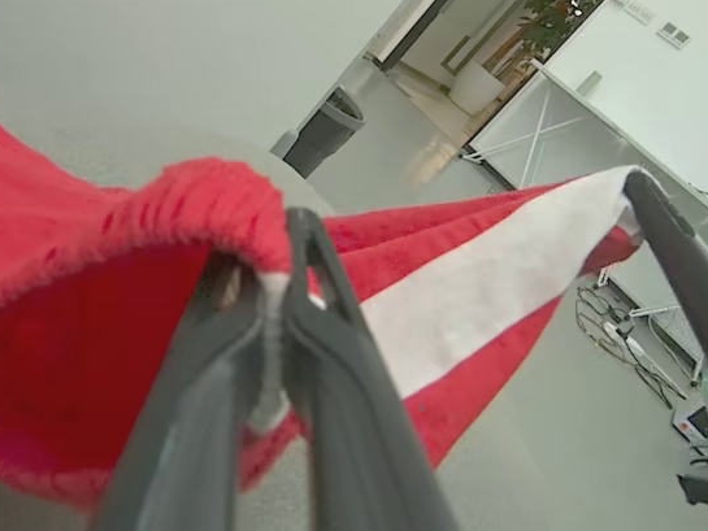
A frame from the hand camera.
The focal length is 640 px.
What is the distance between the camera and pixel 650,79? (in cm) 373.1
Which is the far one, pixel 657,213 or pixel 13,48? pixel 13,48
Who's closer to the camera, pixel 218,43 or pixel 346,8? pixel 218,43
